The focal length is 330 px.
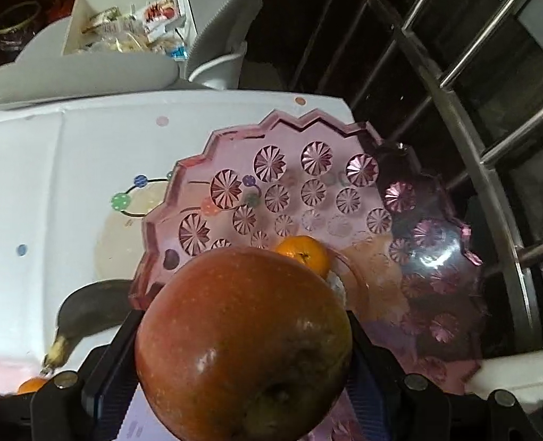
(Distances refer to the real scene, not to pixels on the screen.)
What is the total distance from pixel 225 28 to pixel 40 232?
1.109 feet

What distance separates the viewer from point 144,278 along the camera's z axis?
0.176 meters

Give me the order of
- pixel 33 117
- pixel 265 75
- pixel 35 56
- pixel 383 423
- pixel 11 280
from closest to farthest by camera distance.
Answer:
pixel 383 423
pixel 11 280
pixel 33 117
pixel 35 56
pixel 265 75

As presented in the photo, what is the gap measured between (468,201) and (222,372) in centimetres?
38.6

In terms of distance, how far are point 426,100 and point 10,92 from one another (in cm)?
51.1

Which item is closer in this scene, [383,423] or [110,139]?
[383,423]

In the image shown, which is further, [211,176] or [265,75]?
[265,75]

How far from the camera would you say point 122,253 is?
0.245 meters

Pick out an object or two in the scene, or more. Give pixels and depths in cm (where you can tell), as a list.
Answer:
- grey chair [89, 68]: 28.6 cm
- big red apple [239, 350]: 6.9 cm
- pink glass plate [414, 276]
- tangerine [305, 252]
- metal window grille [467, 129]
- blackened banana [95, 307]: 20.1 cm

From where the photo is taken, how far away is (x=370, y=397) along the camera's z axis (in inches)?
2.94

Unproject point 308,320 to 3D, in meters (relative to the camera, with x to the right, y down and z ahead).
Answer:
(0.009, 0.024, 0.077)

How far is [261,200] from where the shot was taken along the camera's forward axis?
0.869 ft

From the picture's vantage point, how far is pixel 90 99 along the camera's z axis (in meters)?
0.291

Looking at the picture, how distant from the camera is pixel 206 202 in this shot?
8.98 inches

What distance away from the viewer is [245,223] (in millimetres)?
258

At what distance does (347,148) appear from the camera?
0.905ft

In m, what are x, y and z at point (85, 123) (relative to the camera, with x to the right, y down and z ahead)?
(-0.184, -0.100, 0.280)

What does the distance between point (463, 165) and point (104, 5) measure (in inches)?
30.70
